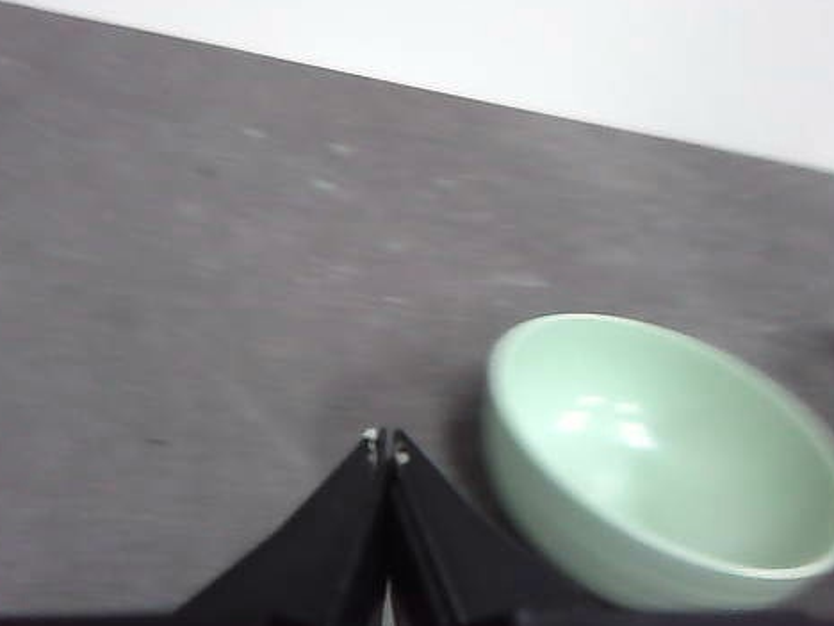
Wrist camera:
forward gripper travel left to the green bowl @ (670, 477) = 17.9cm
shift to point the fingers at the green bowl @ (670, 477) = Right by 12.0cm; down by 12.0cm
